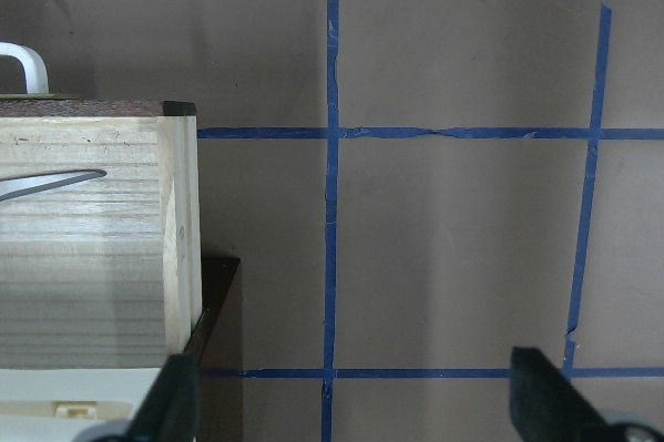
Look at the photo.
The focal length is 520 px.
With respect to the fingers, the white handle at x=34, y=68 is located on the left.
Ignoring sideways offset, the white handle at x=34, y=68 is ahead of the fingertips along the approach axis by 23.8 cm.
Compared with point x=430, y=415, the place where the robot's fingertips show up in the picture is higher.
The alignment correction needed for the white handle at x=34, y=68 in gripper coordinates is 21.9 cm to the left and 11.3 cm up.
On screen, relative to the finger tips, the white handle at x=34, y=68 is higher.
